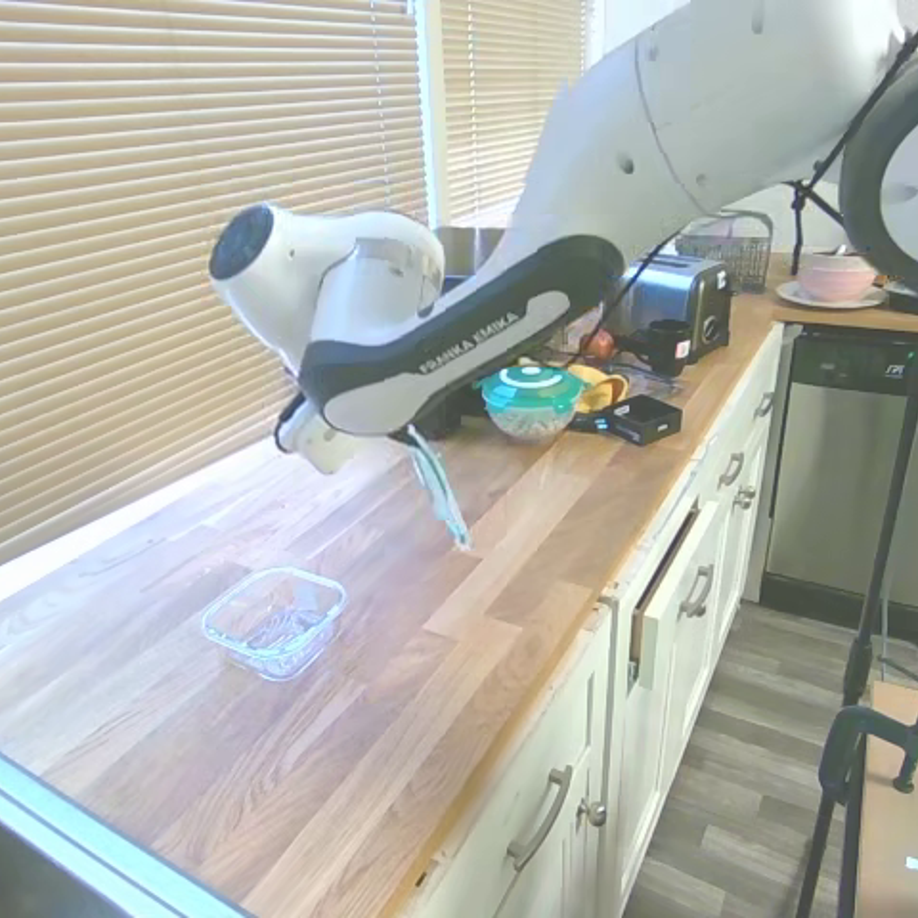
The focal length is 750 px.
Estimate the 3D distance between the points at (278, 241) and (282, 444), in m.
0.219
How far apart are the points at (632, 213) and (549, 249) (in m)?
0.051
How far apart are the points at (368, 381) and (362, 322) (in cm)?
4.5
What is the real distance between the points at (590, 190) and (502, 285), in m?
0.074
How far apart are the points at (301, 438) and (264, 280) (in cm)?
18.5
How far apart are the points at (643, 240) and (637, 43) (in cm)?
10.6
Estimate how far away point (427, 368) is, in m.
0.512
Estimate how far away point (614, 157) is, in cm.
42.0
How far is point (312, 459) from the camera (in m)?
0.739
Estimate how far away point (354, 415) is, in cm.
54.8
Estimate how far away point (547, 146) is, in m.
0.447
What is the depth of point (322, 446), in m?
0.739
